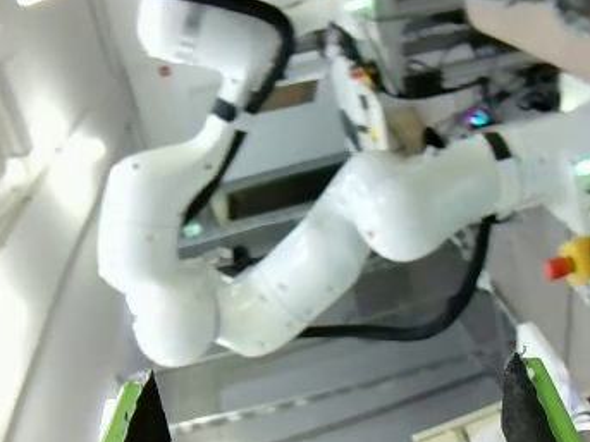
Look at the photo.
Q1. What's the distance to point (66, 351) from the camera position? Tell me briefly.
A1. The distance between the lens and point (66, 351) is 298.2 centimetres.

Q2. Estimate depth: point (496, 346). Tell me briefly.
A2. The z-distance from the camera to point (496, 346) is 392.3 centimetres.

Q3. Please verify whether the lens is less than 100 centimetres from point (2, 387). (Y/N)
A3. N

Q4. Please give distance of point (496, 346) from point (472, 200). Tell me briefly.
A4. The distance of point (496, 346) from point (472, 200) is about 342.2 centimetres.

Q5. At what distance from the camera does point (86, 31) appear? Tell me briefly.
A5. The camera is separated from point (86, 31) by 459.9 centimetres.

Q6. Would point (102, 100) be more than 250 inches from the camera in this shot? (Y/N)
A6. N

